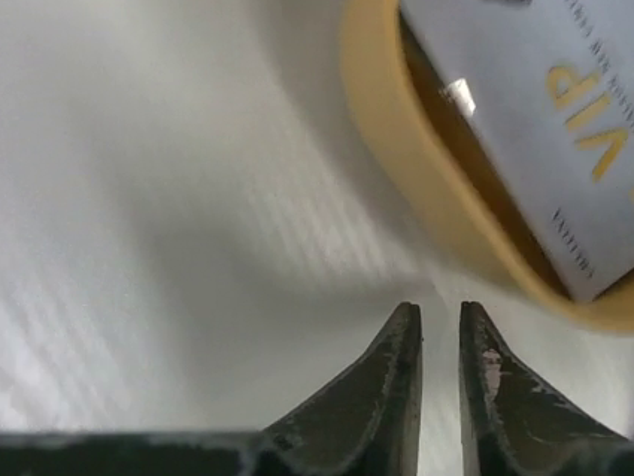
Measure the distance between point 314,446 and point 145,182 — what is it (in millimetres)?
81

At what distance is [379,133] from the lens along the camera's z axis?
0.123 m

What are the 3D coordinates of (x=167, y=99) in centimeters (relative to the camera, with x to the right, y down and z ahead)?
(-2.9, -2.8, 13.8)

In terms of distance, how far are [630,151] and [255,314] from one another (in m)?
0.089

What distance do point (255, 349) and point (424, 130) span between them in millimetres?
67

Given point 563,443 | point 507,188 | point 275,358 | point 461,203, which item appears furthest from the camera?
point 275,358

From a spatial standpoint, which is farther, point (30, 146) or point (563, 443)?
point (30, 146)

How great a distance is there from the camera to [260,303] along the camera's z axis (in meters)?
0.145

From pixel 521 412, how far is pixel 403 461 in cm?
2.1

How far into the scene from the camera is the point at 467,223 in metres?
0.111

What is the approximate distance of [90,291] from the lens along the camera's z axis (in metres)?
0.139

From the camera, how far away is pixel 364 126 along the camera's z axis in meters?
0.129

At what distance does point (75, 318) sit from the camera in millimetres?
138

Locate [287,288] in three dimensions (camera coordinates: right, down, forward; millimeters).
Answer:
(-6, 11, 146)

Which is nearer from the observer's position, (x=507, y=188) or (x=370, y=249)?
(x=507, y=188)

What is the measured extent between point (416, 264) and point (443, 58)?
5.2 cm

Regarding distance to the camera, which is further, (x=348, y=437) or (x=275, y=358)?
(x=275, y=358)

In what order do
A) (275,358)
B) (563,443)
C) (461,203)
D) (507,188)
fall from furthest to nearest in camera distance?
(275,358) → (507,188) → (461,203) → (563,443)

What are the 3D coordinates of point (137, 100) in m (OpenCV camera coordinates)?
(-0.034, -0.027, 0.137)

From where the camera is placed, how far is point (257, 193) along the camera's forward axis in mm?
143

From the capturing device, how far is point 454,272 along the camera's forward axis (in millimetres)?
154

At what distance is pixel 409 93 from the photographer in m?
0.102

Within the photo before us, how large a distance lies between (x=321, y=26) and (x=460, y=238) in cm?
5.7
